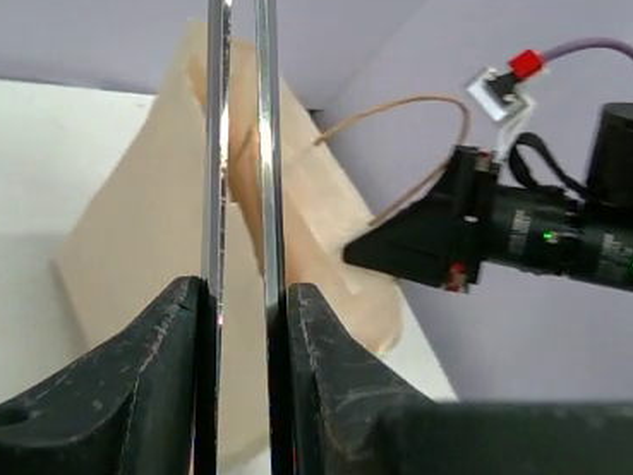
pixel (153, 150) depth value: 524 mm.
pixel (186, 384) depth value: 126 mm.
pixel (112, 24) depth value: 794 mm.
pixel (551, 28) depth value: 886 mm.
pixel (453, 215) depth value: 467 mm.
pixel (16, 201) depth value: 689 mm.
